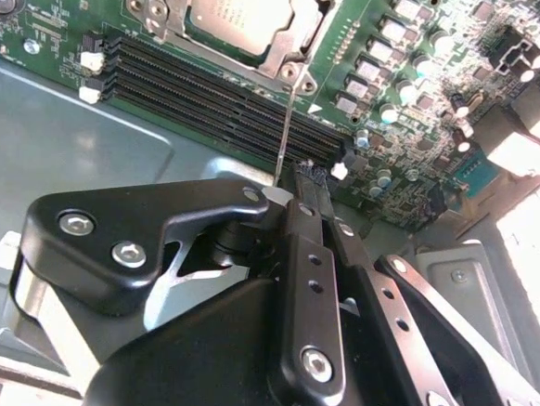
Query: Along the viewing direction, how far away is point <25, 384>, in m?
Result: about 0.118 metres
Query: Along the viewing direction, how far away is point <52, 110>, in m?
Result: about 0.203 metres
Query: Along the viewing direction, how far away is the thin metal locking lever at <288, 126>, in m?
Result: about 0.209 metres
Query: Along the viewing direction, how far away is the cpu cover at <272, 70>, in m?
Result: about 0.184 metres
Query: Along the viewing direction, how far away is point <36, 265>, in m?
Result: about 0.070 metres
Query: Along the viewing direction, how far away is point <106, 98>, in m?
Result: about 0.205 metres
